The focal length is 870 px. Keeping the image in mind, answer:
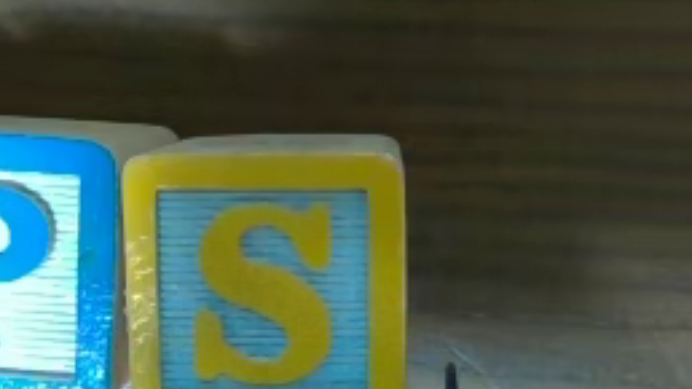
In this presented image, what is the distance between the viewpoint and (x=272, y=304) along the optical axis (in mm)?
93

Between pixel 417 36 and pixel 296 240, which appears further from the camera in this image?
pixel 417 36

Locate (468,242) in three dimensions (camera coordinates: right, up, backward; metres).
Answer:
(0.017, -0.007, -0.122)

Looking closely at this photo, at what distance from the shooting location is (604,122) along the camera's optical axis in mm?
119

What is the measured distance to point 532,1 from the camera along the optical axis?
11.7 cm

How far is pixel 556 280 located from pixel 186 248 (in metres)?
0.055

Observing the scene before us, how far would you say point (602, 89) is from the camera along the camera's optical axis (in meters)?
0.118

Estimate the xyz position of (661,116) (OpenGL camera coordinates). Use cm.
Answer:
(4.3, 1.1, -11.8)

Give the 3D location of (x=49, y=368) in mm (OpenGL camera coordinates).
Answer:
(-32, -19, -95)

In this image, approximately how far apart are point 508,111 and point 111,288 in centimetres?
5.8

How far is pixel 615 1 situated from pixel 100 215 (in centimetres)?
7.3

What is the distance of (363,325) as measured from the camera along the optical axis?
0.305 feet

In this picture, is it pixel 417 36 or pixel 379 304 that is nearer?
pixel 379 304

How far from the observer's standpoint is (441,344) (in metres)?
0.124

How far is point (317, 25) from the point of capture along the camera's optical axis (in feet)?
0.390

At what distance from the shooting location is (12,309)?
94mm

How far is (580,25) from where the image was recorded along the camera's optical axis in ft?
0.385

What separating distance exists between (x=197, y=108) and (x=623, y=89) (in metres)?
0.059
